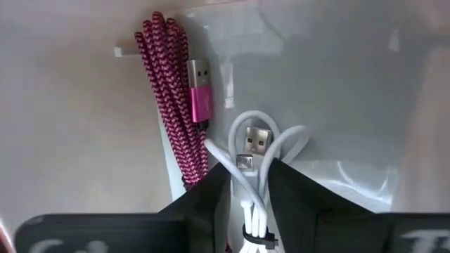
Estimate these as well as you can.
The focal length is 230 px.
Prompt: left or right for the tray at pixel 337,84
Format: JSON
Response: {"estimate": "right"}

